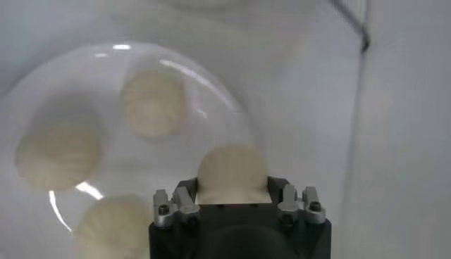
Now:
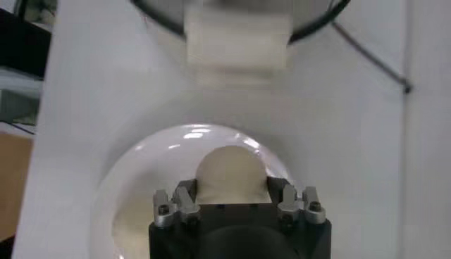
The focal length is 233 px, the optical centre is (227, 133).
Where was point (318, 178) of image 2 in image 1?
[273, 124]
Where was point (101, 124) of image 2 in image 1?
[11, 31]
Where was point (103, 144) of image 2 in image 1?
[14, 57]
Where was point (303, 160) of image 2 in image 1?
[258, 103]
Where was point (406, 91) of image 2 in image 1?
[363, 49]
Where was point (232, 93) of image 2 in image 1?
[187, 20]
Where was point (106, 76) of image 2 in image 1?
out of view
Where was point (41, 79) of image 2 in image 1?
out of view
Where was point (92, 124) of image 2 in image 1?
out of view
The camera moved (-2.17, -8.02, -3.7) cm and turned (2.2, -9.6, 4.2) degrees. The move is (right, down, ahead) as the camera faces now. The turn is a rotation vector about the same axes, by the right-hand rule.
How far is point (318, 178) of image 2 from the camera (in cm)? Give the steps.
Same point in image 1: (273, 124)
Lens distortion: small
Without the rotation = (273, 124) rotated by (-2.2, 9.6, -4.2) degrees = (315, 128)
Disparity in y = 128 - 178 = -50 px
Pixels from centre = 128 - 133 = -5 px
Depth = (focal length * move down - pixels from centre * move ahead) / disparity = (233 * (-8.02) - (-5) * (-3.7)) / (-50) = (-1868.66 - 18.5) / (-50) = -1887.16 / (-50) = 37.7 cm
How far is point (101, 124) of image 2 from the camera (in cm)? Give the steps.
Same point in image 1: (11, 31)
Lens distortion: small
Without the rotation = (11, 31) rotated by (-2.2, 9.6, -4.2) degrees = (71, 66)
Disparity in y = 66 - 124 = -58 px
Pixels from centre = 66 - 133 = -67 px
Depth = (focal length * move down - pixels from centre * move ahead) / disparity = (233 * (-8.02) - (-67) * (-3.7)) / (-58) = (-1868.66 - 247.9) / (-58) = -2116.56 / (-58) = 36.5 cm
